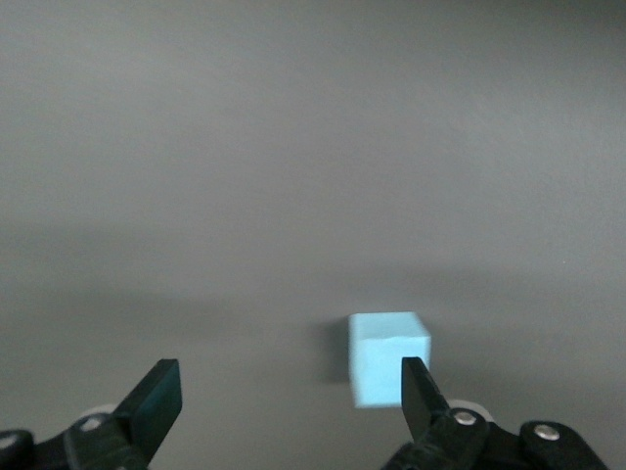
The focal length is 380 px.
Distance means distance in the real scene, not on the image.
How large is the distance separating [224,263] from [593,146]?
1.174 ft

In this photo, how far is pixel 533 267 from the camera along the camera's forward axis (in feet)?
1.192

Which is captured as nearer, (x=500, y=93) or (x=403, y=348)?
(x=403, y=348)

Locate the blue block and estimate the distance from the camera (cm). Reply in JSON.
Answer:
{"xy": [389, 359], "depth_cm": 30.9}

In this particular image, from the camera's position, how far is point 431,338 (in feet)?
1.225

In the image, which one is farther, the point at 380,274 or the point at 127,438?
the point at 380,274

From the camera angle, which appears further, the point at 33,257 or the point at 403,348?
the point at 33,257

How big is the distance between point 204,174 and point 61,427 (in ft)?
0.988

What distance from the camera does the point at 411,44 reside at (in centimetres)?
32.8

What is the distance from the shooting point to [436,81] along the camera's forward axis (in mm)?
333

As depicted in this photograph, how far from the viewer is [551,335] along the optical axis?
1.231 feet

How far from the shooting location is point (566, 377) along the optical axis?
15.06 inches

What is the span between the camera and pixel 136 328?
37.0 centimetres

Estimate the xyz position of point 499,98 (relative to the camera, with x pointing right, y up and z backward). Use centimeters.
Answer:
(16.4, 12.6, -33.6)

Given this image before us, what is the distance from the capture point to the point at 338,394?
0.384m

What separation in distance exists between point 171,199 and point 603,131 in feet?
1.312

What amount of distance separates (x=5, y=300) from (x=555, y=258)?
0.532m

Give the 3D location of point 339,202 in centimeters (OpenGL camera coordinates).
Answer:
(2.2, 3.4, -35.1)
